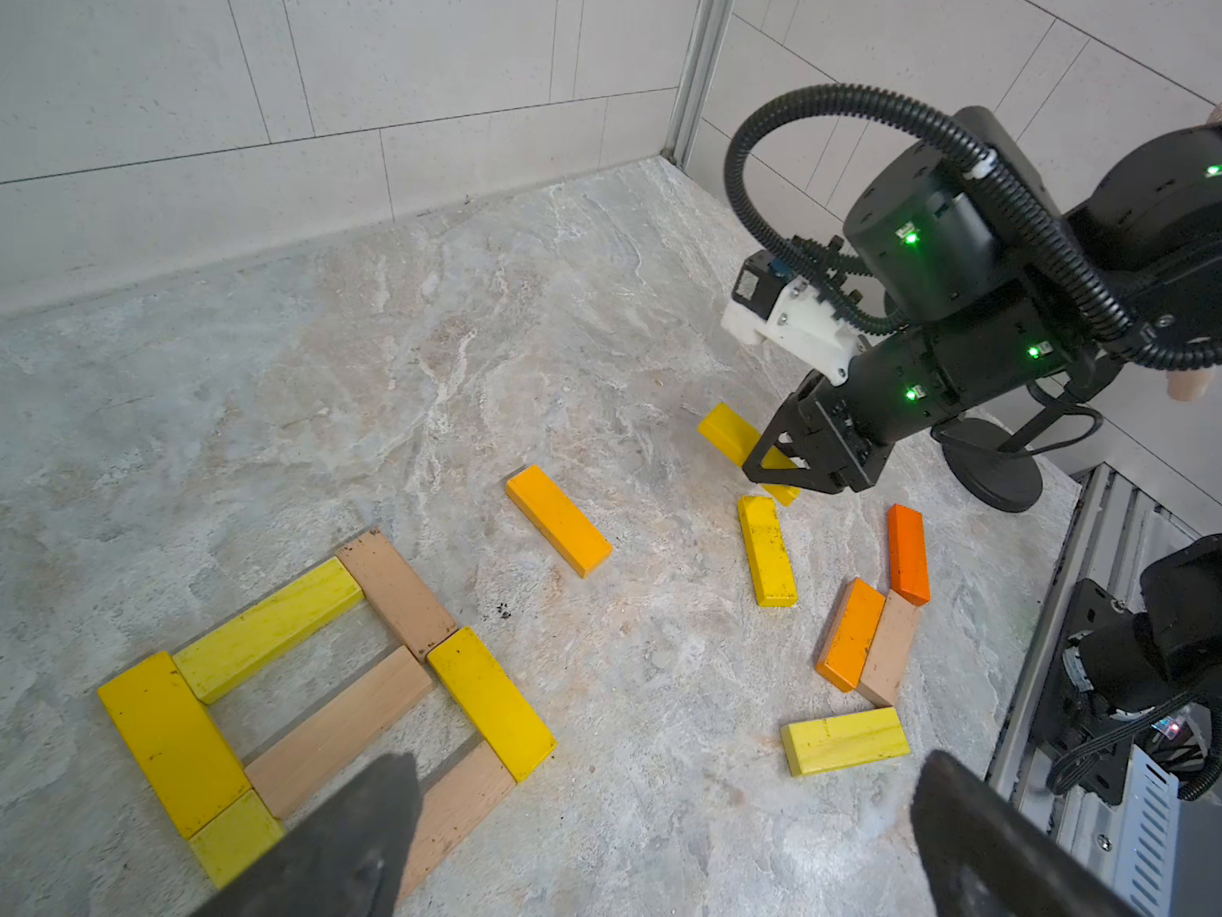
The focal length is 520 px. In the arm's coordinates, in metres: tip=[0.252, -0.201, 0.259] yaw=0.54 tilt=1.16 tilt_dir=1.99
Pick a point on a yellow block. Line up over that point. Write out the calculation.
Yellow block: pixel (268, 630)
Going straight down, the gripper lands at: (546, 866)
Error right in the image: about -0.171 m
Error up in the image: about 0.101 m
Image right, in the arm's axes = (cos(yaw), sin(yaw)) = (cos(0.54), sin(0.54)) = (0.858, 0.514)
Image up, in the arm's axes = (-sin(yaw), cos(yaw)) = (-0.514, 0.858)
Move = error right * image right + error up * image up = -0.171 * (0.858, 0.514) + 0.101 * (-0.514, 0.858) = (-0.199, -0.001) m
Target = tip + move = (0.252, -0.201) + (-0.199, -0.001) = (0.053, -0.202) m
Length of the move = sqrt((-0.199)^2 + (-0.001)^2) = 0.199 m
Lined up before the move (within 0.02 m)? 0.199 >= 0.02, so no
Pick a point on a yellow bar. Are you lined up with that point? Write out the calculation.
Yellow bar: pixel (461, 658)
Going straight down, the gripper lands at: (546, 866)
Error right in the image: about -0.065 m
Error up in the image: about 0.095 m
Image right, in the arm's axes = (cos(yaw), sin(yaw)) = (cos(0.54), sin(0.54)) = (0.858, 0.514)
Image up, in the arm's axes = (-sin(yaw), cos(yaw)) = (-0.514, 0.858)
Move = error right * image right + error up * image up = -0.065 * (0.858, 0.514) + 0.095 * (-0.514, 0.858) = (-0.105, 0.048) m
Target = tip + move = (0.252, -0.201) + (-0.105, 0.048) = (0.147, -0.153) m
Length of the move = sqrt((-0.105)^2 + 0.048^2) = 0.115 m
Lined up (within 0.02 m)? 0.115 >= 0.02, so no
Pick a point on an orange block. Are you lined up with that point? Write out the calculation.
Orange block: pixel (850, 639)
Going straight down, the gripper lands at: (546, 866)
Error right in the image: about 0.210 m
Error up in the image: about 0.134 m
Image right, in the arm's axes = (cos(yaw), sin(yaw)) = (cos(0.54), sin(0.54)) = (0.858, 0.514)
Image up, in the arm's axes = (-sin(yaw), cos(yaw)) = (-0.514, 0.858)
Move = error right * image right + error up * image up = 0.210 * (0.858, 0.514) + 0.134 * (-0.514, 0.858) = (0.111, 0.223) m
Target = tip + move = (0.252, -0.201) + (0.111, 0.223) = (0.363, 0.022) m
Length of the move = sqrt(0.111^2 + 0.223^2) = 0.249 m
Lined up (within 0.02 m)? 0.249 >= 0.02, so no
